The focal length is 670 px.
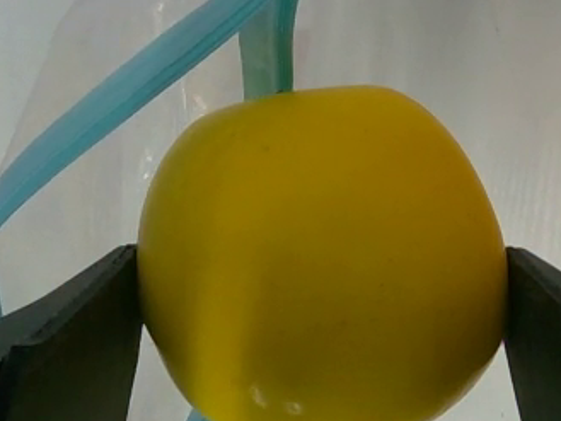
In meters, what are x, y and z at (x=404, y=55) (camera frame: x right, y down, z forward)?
(0.054, -0.067, 0.285)

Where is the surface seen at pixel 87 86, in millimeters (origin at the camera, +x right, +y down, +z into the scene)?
(-110, -71, 388)

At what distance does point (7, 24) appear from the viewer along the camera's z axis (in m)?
0.409

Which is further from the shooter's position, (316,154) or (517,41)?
(517,41)

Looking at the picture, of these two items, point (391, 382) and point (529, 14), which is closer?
point (391, 382)

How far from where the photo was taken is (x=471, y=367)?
12.2 centimetres

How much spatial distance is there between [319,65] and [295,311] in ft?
0.694

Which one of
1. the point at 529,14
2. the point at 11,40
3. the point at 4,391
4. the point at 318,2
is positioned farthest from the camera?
the point at 11,40

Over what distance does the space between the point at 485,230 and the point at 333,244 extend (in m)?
0.031

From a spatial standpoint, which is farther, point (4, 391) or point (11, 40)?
point (11, 40)

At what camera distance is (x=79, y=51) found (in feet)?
1.261

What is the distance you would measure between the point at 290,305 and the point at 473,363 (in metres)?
0.036

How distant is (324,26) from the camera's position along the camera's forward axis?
30.1 centimetres

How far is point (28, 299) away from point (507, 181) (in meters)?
0.338

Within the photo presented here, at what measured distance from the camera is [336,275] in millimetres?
114

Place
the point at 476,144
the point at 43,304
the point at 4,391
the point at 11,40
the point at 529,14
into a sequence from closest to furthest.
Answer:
the point at 4,391
the point at 43,304
the point at 529,14
the point at 476,144
the point at 11,40

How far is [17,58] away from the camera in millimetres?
412

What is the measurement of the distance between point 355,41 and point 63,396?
0.743ft

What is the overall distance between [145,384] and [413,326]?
0.346m

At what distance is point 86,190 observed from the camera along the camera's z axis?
411 millimetres

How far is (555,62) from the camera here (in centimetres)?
25.4

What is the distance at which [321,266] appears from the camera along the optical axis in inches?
4.51

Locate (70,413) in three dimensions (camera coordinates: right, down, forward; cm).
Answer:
(-3.2, 3.1, 10.8)
